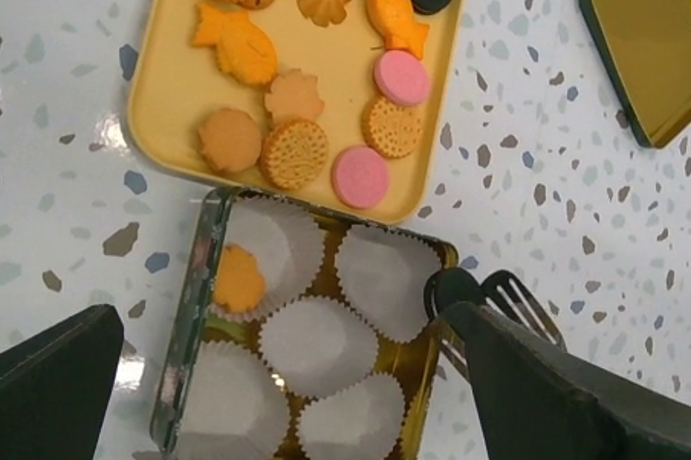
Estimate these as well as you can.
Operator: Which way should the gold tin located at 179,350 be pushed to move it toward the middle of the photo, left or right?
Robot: Right.
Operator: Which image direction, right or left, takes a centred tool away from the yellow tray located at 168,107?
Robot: Right.
